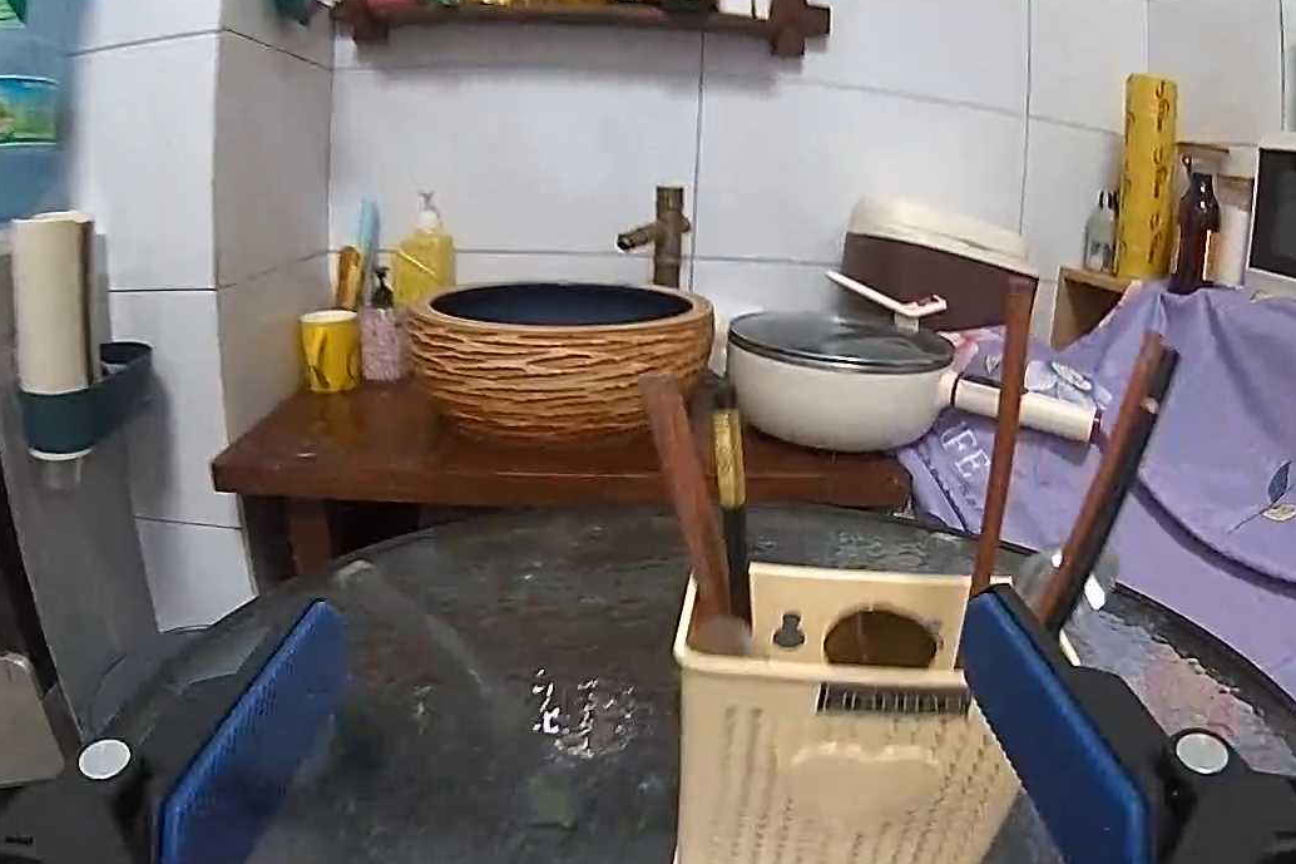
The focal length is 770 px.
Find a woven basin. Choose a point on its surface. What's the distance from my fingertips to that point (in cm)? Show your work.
Where the fingertips would meet: pixel (655, 574), depth: about 13.1 cm
Woven basin: pixel (515, 360), depth: about 79.4 cm
Ahead = object depth - fingertip depth = 79.4 - 13.1 = 66.3 cm
Right of the fingertips: about -14.7 cm
Down from the fingertips: about -4.9 cm
Straight-line distance = sqrt(ahead^2 + right^2 + down^2) = sqrt(66.3^2 + (-14.7)^2 + (-4.9)^2) = 68.1 cm
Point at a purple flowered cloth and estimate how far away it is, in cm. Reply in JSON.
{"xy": [1287, 405], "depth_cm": 71.0}
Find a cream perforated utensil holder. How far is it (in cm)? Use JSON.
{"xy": [842, 795], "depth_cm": 24.4}
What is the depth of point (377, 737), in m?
0.39
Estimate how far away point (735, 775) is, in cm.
24.8
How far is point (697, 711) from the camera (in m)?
0.24
